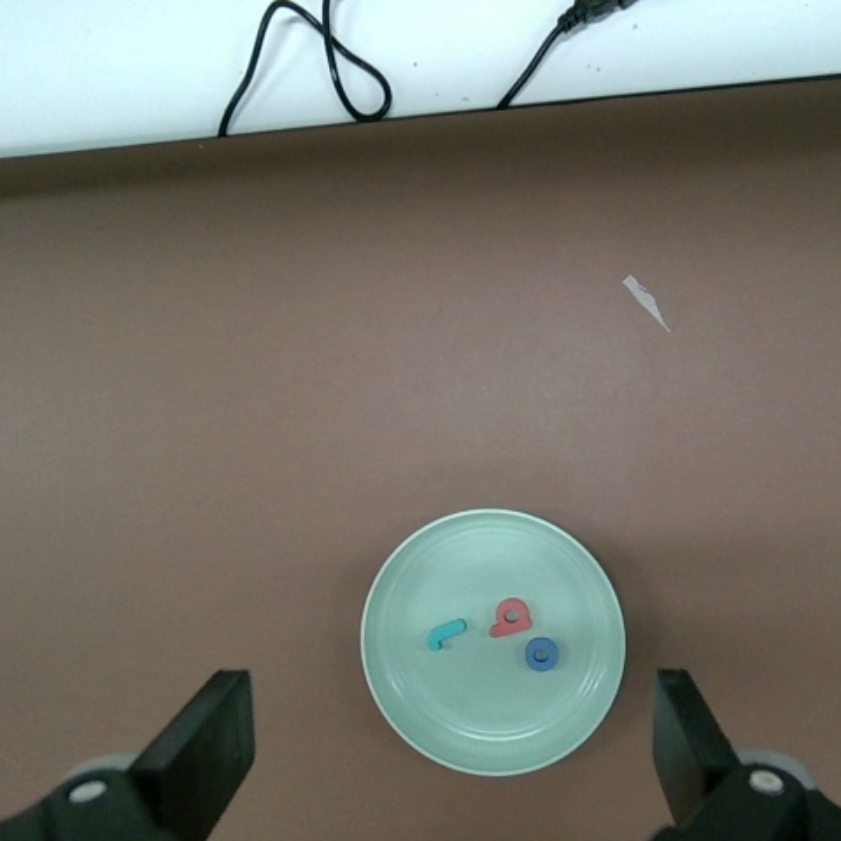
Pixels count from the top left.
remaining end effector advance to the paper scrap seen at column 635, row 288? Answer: 0.376 m from the fingertips.
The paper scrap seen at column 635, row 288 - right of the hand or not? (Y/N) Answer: Y.
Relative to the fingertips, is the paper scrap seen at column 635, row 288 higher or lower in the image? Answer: In the image, the paper scrap seen at column 635, row 288 appears higher than the fingertips.
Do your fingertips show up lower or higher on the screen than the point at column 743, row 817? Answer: In the shot, the fingertips appear higher than the point at column 743, row 817.
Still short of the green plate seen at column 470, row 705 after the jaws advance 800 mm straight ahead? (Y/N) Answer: N.
